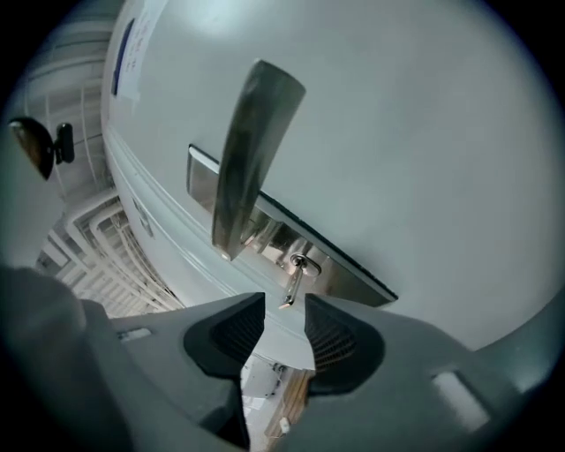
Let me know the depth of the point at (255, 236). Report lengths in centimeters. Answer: Roughly 14.6 centimeters.
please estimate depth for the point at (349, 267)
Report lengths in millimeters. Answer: 123 millimeters or so.
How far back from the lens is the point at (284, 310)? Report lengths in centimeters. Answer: Maybe 22.5 centimeters.
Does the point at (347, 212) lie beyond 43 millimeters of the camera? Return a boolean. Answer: true
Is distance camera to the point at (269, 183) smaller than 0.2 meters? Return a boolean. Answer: true
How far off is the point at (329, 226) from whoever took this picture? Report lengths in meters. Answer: 0.114 meters.
